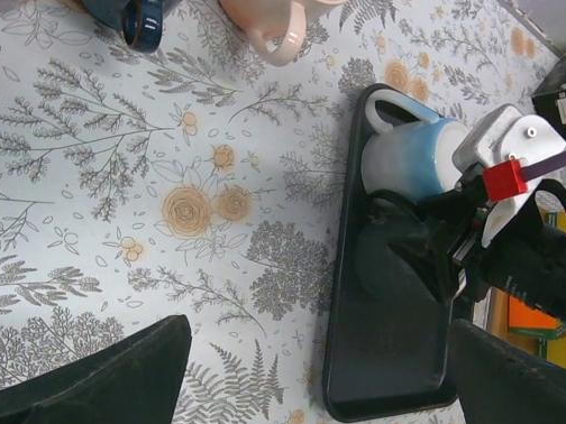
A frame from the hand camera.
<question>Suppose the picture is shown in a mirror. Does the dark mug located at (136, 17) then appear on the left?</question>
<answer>No.</answer>
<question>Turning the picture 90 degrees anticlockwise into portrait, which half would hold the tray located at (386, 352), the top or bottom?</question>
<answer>Top.</answer>
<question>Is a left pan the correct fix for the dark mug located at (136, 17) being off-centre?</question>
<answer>Yes.</answer>
